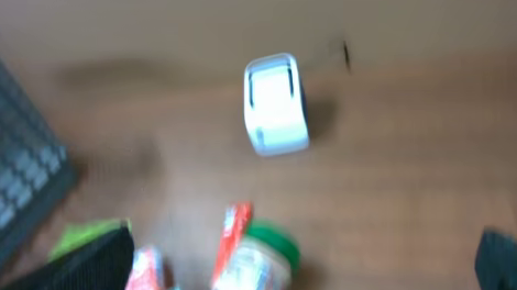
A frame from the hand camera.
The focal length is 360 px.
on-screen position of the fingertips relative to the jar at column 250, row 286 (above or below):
above
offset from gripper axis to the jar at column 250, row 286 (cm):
left: 5 / down: 21
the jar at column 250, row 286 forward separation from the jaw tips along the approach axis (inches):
6
